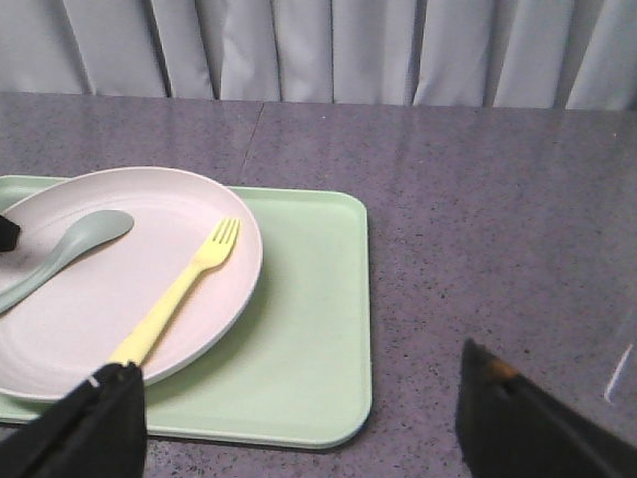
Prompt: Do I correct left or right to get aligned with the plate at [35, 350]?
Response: Left

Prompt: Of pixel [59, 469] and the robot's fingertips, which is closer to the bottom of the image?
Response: Pixel [59, 469]

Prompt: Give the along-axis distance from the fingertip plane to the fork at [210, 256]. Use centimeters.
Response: Approximately 30.9 cm

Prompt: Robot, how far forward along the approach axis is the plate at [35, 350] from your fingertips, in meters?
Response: Approximately 0.222 m

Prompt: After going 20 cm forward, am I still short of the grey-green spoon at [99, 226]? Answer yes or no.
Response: Yes

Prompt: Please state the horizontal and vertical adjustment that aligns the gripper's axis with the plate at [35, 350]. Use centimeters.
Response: Left 17.5 cm, down 12.2 cm

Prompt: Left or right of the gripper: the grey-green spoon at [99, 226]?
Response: Left

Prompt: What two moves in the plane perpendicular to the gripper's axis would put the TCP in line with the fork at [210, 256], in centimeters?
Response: Left 6.7 cm, down 8.8 cm

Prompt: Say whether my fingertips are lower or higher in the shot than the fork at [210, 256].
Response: Lower

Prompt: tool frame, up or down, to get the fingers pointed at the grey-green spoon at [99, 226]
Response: Down

